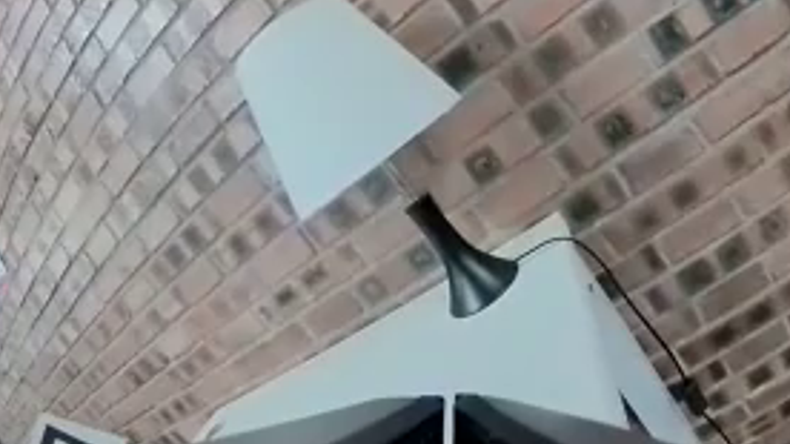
<question>Grasp planning: width of the white shade?
[A] 15.9 cm
[B] 26.4 cm
[C] 9.6 cm
[D] 5.8 cm</question>
<answer>A</answer>
<question>From this vantage point, how far off is the white shade?
[A] 59.7 cm
[B] 37.6 cm</question>
<answer>B</answer>
